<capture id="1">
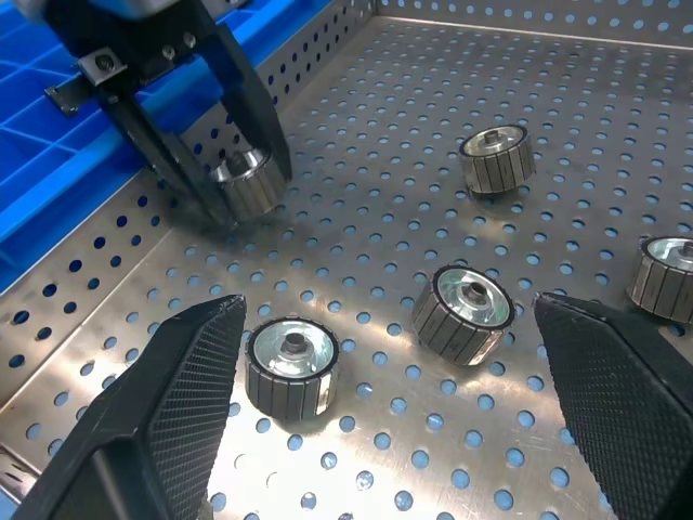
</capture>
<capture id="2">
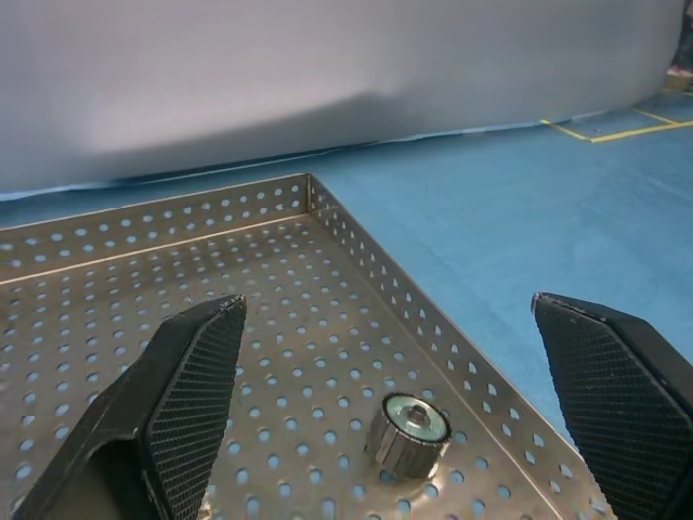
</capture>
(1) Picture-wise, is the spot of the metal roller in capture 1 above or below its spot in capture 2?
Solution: above
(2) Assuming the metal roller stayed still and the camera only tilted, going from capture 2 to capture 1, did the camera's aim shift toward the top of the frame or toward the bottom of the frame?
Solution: toward the bottom of the frame
